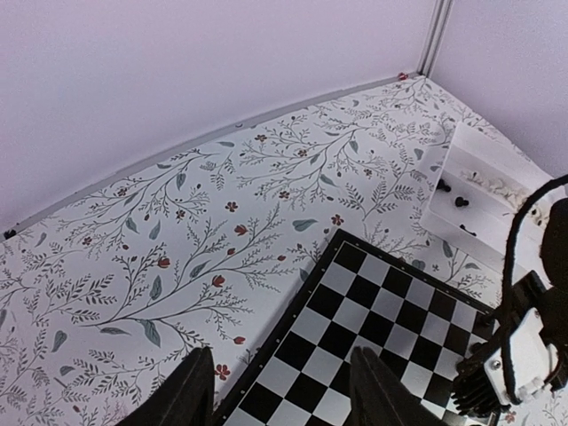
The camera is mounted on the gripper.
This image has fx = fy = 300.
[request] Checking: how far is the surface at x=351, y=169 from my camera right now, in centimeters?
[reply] 45.1 centimeters.
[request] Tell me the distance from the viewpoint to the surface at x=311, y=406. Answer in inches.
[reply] 9.7 inches.
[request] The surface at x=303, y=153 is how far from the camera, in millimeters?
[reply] 468 millimeters.
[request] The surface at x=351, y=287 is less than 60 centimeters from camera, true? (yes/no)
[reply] Yes.
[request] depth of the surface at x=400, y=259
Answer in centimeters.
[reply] 34.4 centimeters.
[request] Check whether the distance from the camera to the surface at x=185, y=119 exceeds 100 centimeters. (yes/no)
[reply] No.
